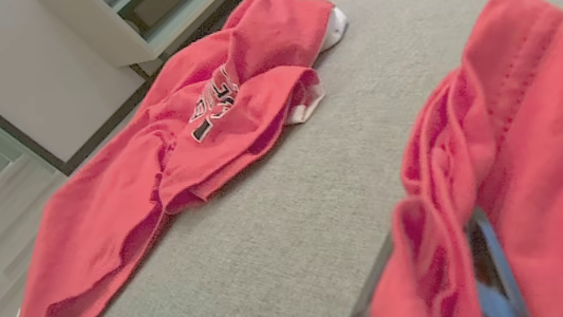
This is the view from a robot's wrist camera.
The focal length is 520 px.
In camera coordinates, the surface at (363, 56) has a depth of 33 cm.
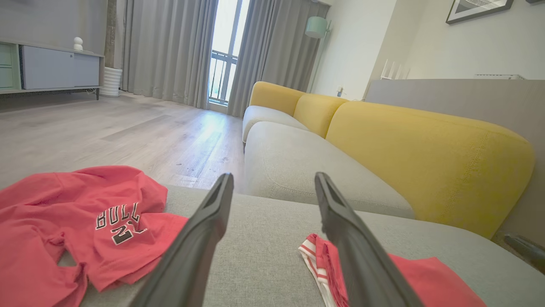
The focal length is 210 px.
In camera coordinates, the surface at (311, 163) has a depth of 78 cm.
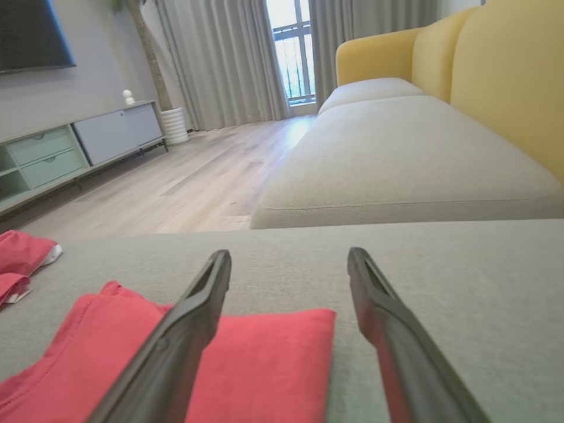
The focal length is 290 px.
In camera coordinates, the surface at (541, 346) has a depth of 17 cm.
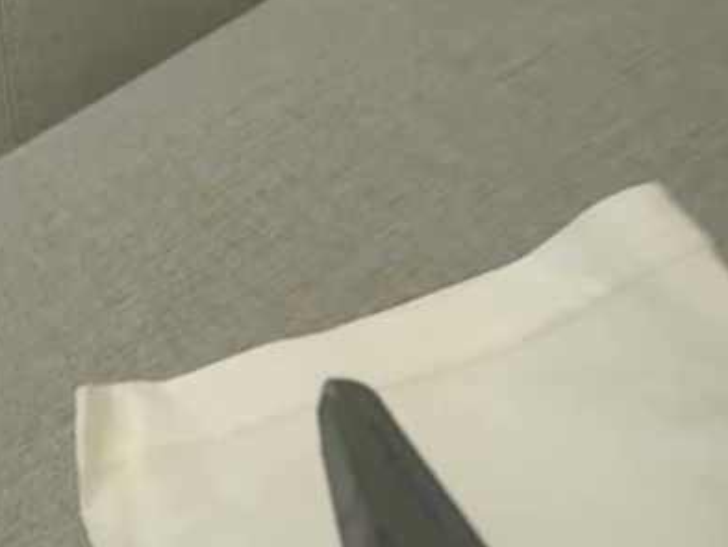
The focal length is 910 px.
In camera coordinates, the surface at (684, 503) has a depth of 18 cm.
